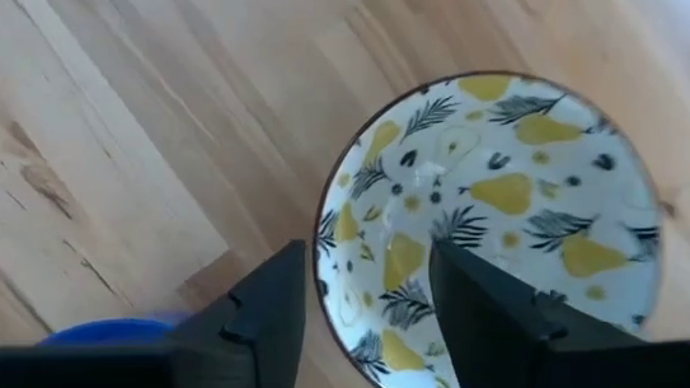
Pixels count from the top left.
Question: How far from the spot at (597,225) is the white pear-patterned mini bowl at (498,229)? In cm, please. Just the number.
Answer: 3.6

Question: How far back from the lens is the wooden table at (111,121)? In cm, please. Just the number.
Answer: 18.2

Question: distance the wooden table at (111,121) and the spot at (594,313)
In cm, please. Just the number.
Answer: 21.5

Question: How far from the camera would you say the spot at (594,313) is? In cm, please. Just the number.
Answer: 15.5

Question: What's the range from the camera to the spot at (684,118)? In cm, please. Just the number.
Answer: 19.9

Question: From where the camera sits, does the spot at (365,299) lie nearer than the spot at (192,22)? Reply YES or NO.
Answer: YES

